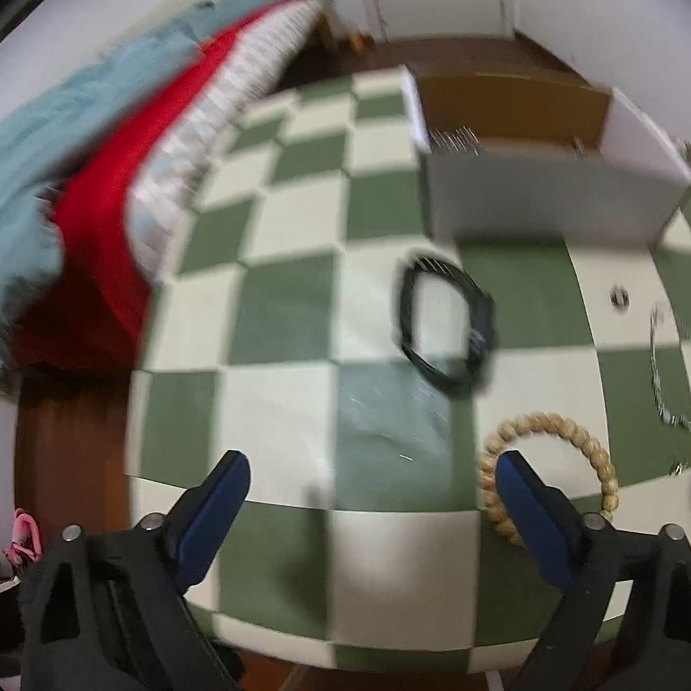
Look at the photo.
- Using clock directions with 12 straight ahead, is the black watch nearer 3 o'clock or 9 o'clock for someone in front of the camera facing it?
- 9 o'clock
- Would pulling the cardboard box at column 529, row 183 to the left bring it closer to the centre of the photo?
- yes
